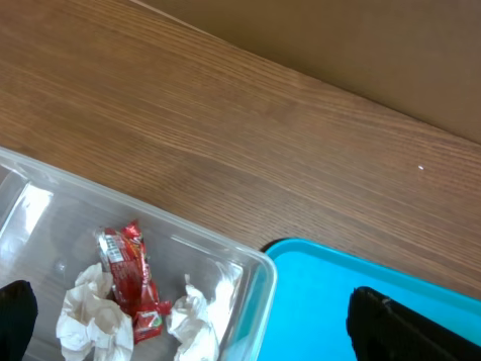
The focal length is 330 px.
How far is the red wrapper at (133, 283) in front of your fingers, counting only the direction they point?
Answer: ~198 millimeters
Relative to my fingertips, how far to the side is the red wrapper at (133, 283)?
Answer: left: 63 millimeters
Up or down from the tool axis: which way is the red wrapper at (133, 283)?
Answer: down
